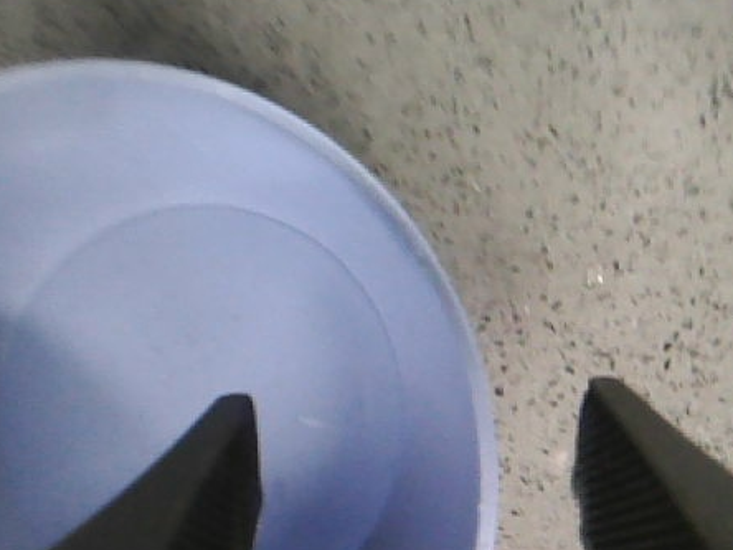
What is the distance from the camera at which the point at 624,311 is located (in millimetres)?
207

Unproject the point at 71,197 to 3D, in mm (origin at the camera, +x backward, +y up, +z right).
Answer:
(-202, 19, -71)

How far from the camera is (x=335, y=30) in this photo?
0.725 feet

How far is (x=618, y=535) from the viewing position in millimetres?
100

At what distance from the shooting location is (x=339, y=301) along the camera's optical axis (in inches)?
8.06

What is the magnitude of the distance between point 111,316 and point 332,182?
0.092 metres

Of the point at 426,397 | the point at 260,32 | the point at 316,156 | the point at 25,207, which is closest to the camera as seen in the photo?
the point at 316,156

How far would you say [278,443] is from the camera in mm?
213

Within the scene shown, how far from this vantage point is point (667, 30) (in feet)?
0.678

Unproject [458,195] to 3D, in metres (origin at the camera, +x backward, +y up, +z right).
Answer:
(-0.215, 0.021, 0.025)

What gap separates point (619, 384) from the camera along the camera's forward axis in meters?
0.113

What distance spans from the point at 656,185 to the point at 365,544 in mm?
117

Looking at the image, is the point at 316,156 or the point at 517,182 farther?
the point at 517,182

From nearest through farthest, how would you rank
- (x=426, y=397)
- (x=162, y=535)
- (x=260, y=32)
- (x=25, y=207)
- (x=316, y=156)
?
(x=162, y=535) → (x=316, y=156) → (x=426, y=397) → (x=25, y=207) → (x=260, y=32)

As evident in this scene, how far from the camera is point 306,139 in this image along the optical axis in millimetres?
144

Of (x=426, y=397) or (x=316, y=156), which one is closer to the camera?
(x=316, y=156)

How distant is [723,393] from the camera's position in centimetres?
20.3

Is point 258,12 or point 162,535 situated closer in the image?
point 162,535

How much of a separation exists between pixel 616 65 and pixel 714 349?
78 mm

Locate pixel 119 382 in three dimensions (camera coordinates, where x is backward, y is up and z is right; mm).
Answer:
(-219, -28, -64)

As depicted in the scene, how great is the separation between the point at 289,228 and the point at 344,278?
0.060ft

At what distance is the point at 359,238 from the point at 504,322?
0.193 feet

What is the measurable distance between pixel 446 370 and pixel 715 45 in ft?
0.393
